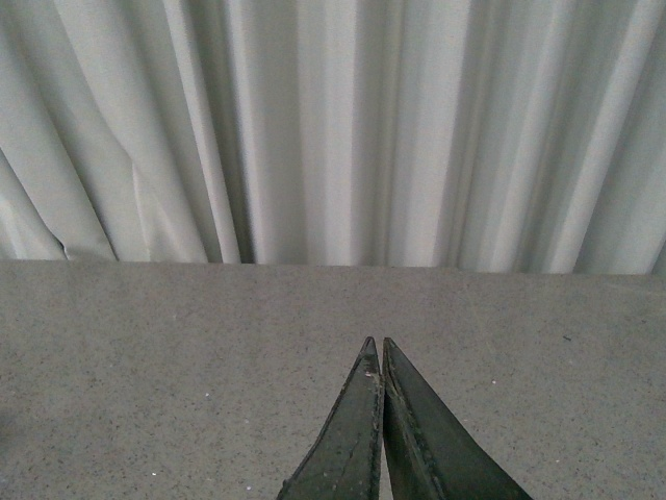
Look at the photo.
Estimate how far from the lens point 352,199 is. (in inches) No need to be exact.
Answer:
25 in
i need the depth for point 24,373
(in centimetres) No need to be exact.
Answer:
48 cm
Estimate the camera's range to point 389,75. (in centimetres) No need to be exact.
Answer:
57 cm
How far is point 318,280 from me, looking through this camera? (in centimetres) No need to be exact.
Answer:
64 cm
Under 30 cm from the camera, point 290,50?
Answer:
No
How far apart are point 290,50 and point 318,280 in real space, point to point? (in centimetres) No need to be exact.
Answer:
33 cm
